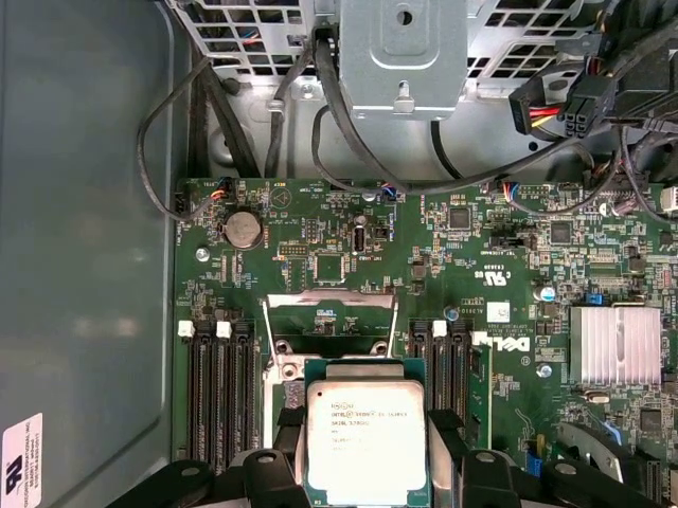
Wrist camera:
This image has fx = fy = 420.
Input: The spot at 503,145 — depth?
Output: It's 25.3 centimeters away.
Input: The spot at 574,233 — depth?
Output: It's 23.8 centimeters away.
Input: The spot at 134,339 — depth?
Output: It's 19.9 centimeters away.
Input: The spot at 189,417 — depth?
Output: It's 23.3 centimeters away.
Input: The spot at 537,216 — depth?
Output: It's 23.8 centimeters away.
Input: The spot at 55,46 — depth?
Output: It's 14.0 centimeters away.
